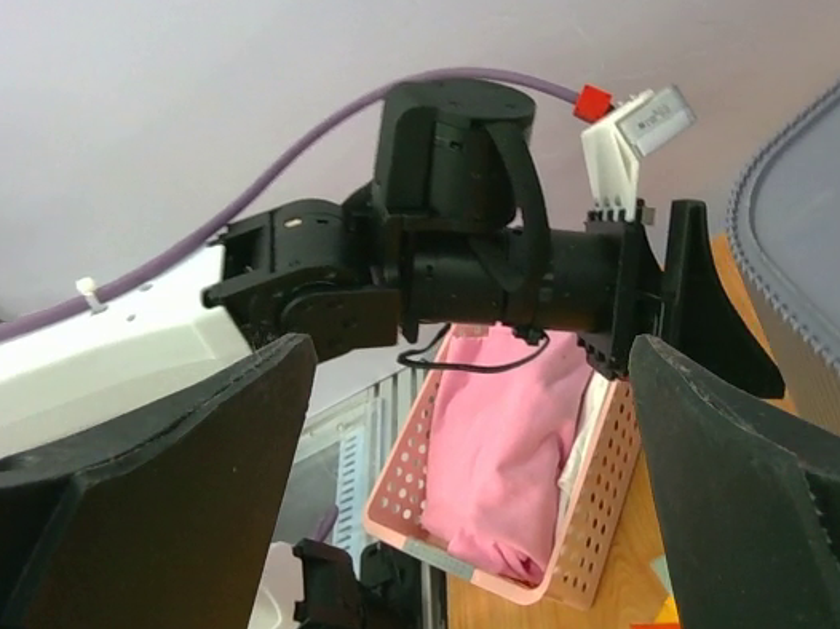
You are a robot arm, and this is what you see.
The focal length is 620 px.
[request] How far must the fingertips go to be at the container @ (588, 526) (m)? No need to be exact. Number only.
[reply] 0.37
